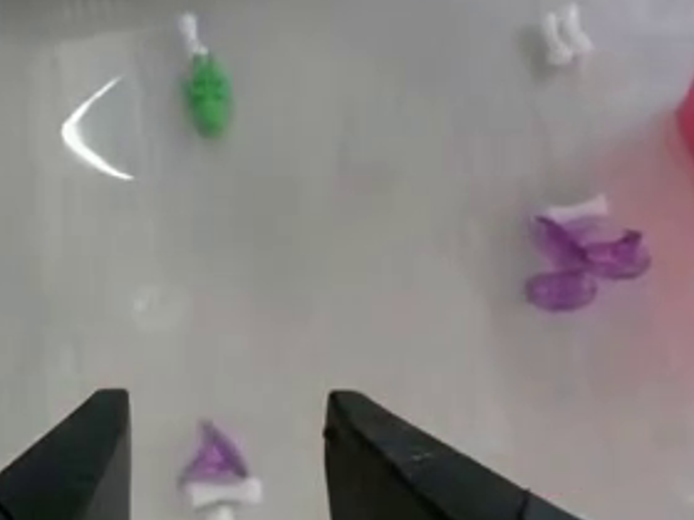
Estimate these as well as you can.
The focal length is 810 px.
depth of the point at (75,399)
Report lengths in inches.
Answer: Estimated at 10.7 in.
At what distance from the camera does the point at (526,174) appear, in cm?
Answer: I'd say 33.4 cm.
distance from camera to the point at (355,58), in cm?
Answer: The depth is 35.3 cm.
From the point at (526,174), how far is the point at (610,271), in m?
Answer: About 0.048 m apart.
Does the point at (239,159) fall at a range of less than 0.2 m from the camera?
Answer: no
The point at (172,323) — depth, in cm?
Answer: The point at (172,323) sits about 28.9 cm away.
